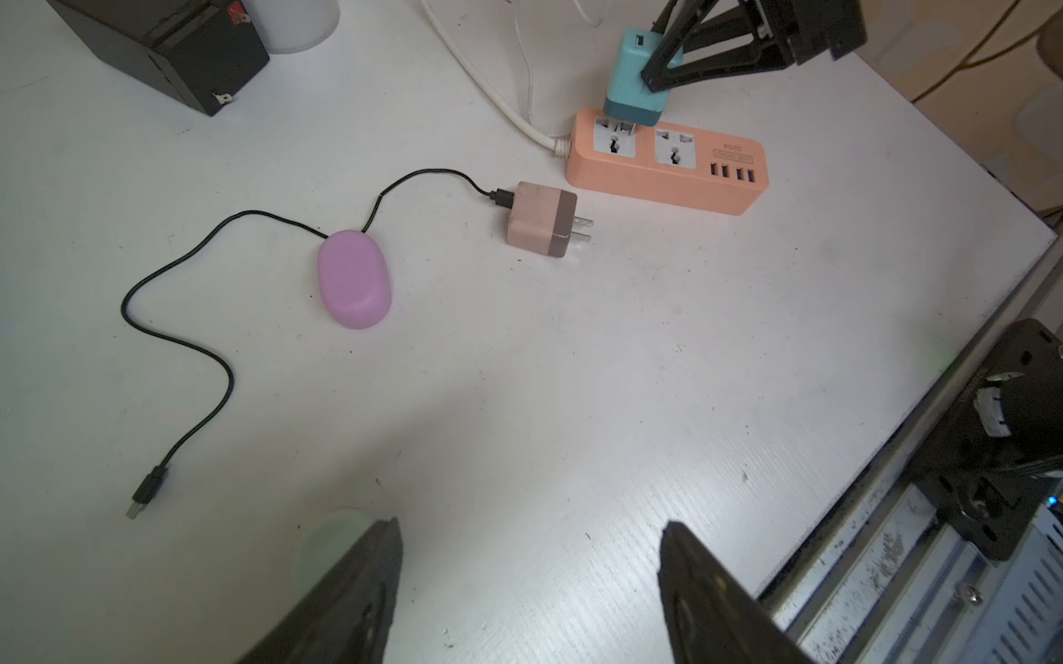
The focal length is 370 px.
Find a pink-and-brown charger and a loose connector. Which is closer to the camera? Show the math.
Pink-and-brown charger: pixel (541, 222), depth: about 26.0 cm
Loose connector: pixel (148, 493), depth: about 19.7 cm
Compare the depths: 19.7 < 26.0
Closer: loose connector
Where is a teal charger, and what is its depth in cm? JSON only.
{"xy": [632, 87], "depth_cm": 25.9}
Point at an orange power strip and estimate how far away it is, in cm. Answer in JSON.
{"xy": [668, 178], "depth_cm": 28.4}
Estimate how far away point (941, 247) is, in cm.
33.5
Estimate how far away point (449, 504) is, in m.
0.218
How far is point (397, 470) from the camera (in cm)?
22.1
